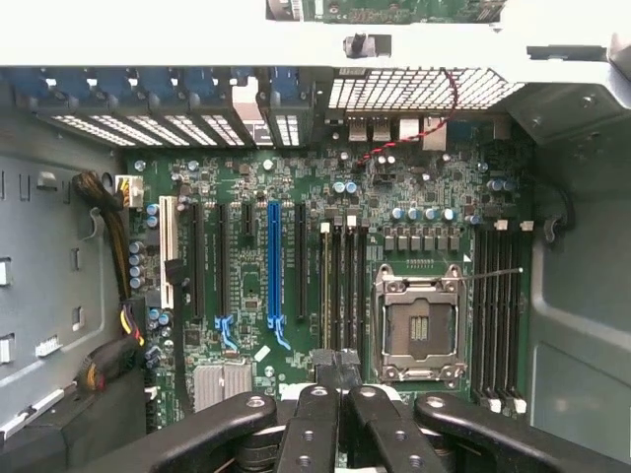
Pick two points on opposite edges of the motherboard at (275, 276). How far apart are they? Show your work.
Real size ≈ 31.7 cm
Opposite edges: (133, 287), (527, 257)
Size in pixels = √((527 − 133)² + (287 − 257)²) = 395 px
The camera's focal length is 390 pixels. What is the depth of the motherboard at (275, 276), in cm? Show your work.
Depth = focal length × real size / size in pixels = 390 × 31.7 / 395 = 31.3 cm
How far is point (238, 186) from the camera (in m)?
0.31
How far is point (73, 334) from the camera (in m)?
0.25
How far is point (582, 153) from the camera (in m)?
0.26
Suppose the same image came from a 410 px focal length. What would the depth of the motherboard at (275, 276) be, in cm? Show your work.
Depth = focal length × real size / size in pixels = 410 × 31.7 / 395 = 32.9 cm
